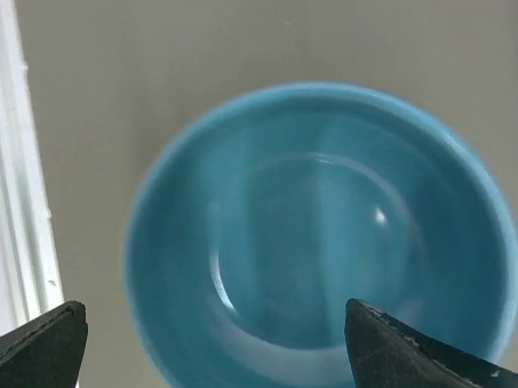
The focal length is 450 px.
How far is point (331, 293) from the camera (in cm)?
17.5
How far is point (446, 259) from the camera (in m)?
0.145
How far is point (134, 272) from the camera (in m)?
0.152
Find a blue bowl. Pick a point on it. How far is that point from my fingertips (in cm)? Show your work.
Where the fingertips would meet: pixel (213, 311), depth ≈ 14.9 cm
Blue bowl: pixel (318, 264), depth ≈ 17.4 cm
Ahead = object depth - fingertip depth = 17.4 - 14.9 = 2.5 cm
Right of the fingertips ≈ 4.1 cm
Down from the fingertips ≈ -1.5 cm
Distance = √(ahead² + right² + down²) = √(2.5² + 4.1² + (-1.5)²) = 5.0 cm
